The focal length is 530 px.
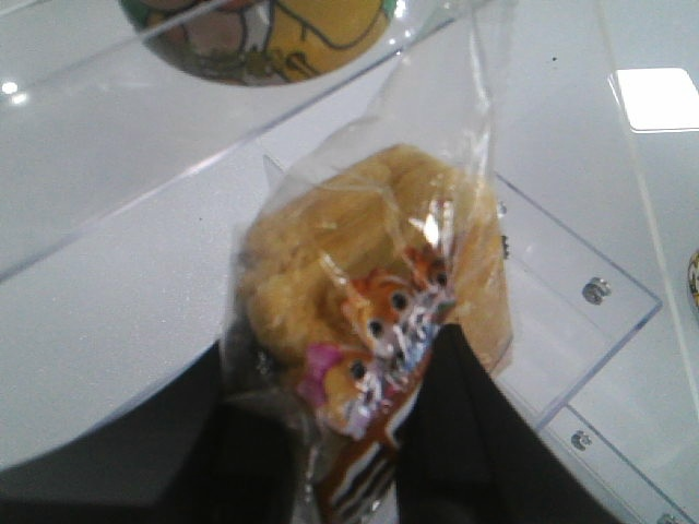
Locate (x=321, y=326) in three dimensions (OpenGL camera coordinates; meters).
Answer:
(-0.005, -0.015, -0.091)

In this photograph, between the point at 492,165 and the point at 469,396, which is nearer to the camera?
the point at 469,396

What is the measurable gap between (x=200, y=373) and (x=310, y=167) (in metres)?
0.273

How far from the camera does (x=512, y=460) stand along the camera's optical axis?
7.5cm

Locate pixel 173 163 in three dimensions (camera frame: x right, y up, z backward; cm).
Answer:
(-12.1, 5.1, -36.5)

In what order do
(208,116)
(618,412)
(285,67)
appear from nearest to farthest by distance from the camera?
1. (285,67)
2. (618,412)
3. (208,116)

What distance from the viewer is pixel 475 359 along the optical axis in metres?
0.101

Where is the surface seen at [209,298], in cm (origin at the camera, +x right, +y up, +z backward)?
(-8.1, -3.5, -30.8)

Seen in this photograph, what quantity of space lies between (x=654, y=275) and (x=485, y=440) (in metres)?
0.290

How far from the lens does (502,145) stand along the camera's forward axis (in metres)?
0.377

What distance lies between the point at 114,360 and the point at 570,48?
401mm

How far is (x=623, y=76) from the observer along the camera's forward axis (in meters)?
0.415

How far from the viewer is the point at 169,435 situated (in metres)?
0.074

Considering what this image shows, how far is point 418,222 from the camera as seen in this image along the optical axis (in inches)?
4.45

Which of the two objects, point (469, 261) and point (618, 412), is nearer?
point (469, 261)

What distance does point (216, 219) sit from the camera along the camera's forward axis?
1.112 feet

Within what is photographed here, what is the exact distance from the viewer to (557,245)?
0.332m

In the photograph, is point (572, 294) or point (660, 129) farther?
point (660, 129)

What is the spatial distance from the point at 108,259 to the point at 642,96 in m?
0.390

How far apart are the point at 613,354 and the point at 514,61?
243 mm

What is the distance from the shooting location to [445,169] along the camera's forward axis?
0.414ft

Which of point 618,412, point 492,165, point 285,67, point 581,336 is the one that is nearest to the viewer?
point 285,67

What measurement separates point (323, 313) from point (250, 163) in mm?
288
